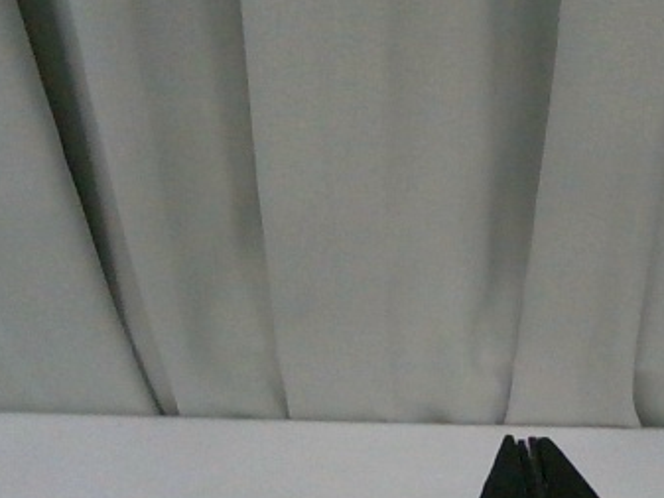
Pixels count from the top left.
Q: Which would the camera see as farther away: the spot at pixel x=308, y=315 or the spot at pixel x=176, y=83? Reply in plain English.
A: I think the spot at pixel x=308, y=315.
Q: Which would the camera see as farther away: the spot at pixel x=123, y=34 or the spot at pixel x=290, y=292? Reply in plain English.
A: I think the spot at pixel x=290, y=292.
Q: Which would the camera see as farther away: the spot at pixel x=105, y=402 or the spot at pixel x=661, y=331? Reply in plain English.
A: I think the spot at pixel x=105, y=402.
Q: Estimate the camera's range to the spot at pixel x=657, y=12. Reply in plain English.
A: I'd estimate 31.3 centimeters.
